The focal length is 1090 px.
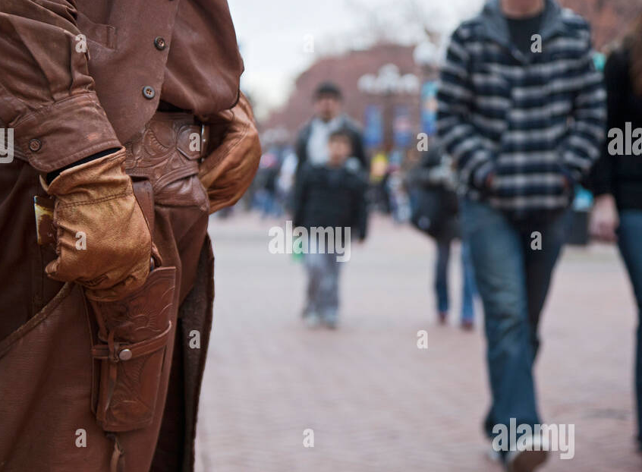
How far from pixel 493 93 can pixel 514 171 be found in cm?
38

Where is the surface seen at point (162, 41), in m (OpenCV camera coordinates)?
(-0.32, -0.39, 2.17)

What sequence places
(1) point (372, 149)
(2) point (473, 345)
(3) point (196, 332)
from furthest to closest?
1. (1) point (372, 149)
2. (2) point (473, 345)
3. (3) point (196, 332)

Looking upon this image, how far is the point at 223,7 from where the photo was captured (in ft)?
7.77

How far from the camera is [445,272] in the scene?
396 inches

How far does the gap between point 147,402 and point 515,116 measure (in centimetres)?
308

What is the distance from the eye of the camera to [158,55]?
85.1 inches

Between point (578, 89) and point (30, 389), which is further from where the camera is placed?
point (578, 89)

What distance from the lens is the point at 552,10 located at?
5.05 metres

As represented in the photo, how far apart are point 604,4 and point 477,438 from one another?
24.6 metres

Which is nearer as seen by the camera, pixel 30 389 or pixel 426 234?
pixel 30 389

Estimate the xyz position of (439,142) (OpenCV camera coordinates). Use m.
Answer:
(0.55, -0.43, 5.06)

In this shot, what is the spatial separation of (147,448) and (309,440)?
314cm

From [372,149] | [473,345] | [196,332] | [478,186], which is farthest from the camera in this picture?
[372,149]

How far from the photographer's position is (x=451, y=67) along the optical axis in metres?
4.95

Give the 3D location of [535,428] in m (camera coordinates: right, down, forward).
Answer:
(0.88, 0.79, 4.46)

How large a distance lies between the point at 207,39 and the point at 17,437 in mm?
920

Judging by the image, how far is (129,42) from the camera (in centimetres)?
214

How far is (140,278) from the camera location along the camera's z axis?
79.8 inches

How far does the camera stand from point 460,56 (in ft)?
16.2

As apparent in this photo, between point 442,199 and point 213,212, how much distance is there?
7.81 m

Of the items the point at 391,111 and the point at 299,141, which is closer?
the point at 299,141

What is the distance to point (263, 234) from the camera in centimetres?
2671
